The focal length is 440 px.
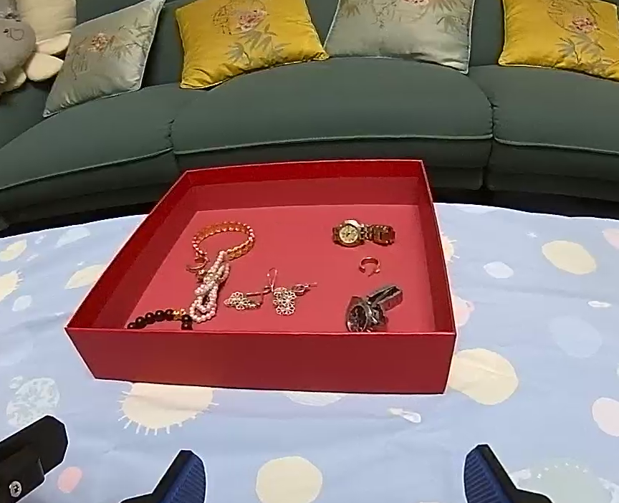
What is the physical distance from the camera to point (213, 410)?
24.5 cm

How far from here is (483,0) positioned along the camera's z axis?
45.00 inches

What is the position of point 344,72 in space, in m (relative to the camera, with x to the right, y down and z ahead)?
(0.080, -0.451, 1.034)

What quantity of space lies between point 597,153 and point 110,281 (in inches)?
36.78

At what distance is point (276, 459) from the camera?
0.214m

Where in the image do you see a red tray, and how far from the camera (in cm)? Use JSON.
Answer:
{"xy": [260, 360], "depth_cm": 23.9}

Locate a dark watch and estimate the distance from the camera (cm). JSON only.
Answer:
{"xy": [370, 309], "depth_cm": 27.8}

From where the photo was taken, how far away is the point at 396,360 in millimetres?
226

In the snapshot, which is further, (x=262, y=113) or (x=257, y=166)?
(x=262, y=113)

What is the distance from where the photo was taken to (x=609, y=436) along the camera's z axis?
193 millimetres

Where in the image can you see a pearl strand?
(209, 292)

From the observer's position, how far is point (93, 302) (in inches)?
11.13

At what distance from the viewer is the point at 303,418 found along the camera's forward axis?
9.22 inches

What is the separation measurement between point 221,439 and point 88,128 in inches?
41.74

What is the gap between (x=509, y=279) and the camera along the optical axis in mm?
321

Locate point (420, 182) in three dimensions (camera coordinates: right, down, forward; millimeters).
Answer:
(102, -66, 398)

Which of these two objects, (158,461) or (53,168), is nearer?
(158,461)

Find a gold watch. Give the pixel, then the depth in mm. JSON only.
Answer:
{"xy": [361, 233], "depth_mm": 376}

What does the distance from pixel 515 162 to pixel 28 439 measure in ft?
3.125

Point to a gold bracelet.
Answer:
(223, 236)

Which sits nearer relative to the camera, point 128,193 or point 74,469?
point 74,469

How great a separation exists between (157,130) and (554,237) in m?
0.884
